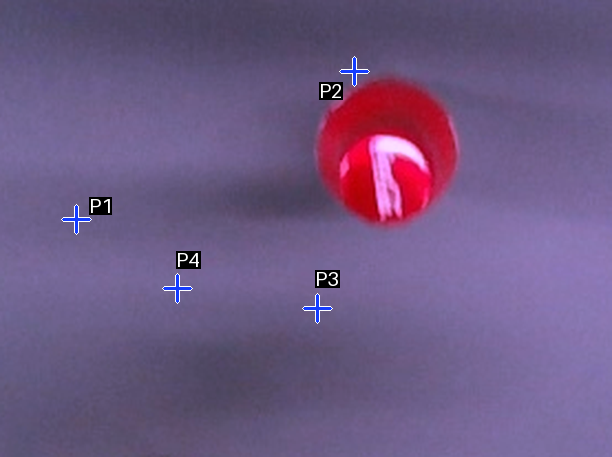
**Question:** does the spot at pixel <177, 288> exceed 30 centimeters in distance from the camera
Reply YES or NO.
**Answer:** YES

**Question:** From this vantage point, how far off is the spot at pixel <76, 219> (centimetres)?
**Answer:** 43.0

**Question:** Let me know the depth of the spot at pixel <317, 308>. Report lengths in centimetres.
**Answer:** 42.7

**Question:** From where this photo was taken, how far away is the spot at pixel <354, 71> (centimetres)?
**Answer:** 40.4

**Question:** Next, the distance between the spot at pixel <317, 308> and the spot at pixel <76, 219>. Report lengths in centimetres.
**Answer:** 12.5

